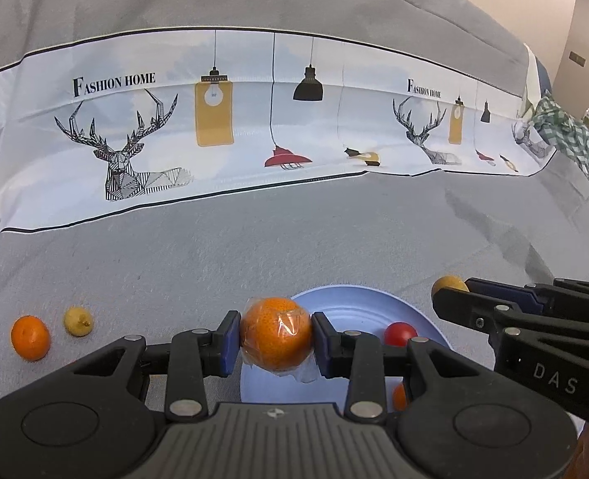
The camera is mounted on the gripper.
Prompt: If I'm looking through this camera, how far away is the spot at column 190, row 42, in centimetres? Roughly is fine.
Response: approx. 37 centimetres

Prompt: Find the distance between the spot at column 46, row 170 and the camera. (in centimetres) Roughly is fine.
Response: approx. 34 centimetres

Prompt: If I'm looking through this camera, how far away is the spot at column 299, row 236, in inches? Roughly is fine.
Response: approx. 14 inches

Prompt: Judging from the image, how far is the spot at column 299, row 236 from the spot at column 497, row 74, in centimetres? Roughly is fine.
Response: approx. 89 centimetres

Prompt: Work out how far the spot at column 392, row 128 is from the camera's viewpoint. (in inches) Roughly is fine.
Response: approx. 25 inches

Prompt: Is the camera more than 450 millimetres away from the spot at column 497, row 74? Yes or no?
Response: yes

